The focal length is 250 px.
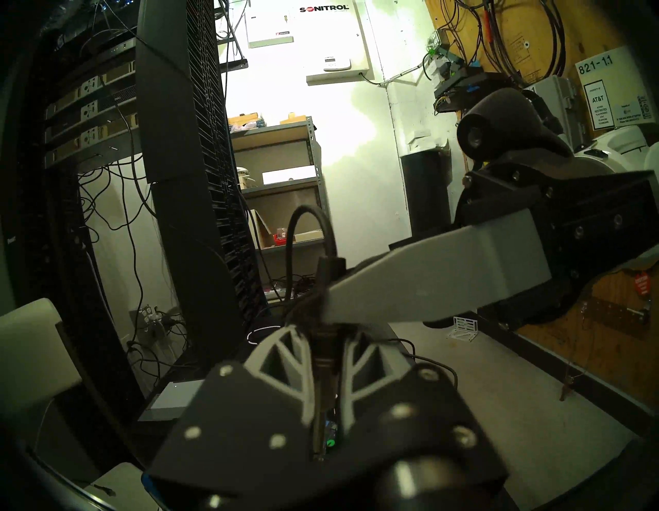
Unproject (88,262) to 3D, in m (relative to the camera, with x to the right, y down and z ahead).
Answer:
(-0.927, 0.032, 0.821)

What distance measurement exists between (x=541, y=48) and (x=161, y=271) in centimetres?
228.0

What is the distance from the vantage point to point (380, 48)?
1620mm

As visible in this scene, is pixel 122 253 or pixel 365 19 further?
pixel 365 19

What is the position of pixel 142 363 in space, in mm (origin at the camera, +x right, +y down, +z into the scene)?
(-960, 565, 1143)

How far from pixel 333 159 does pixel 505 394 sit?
1.736 m

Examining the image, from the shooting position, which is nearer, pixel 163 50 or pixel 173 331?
pixel 163 50

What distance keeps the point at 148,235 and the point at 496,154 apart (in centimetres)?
183.2

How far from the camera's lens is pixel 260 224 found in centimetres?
154.0

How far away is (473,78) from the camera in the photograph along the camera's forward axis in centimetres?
88.4

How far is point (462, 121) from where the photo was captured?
4.83 inches

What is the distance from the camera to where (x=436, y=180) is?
1.589 m

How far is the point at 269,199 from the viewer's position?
1.759 metres

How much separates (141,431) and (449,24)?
7.533ft

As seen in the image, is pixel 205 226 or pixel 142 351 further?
pixel 142 351

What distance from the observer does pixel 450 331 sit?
5.398 feet

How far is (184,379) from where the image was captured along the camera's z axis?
0.988 m
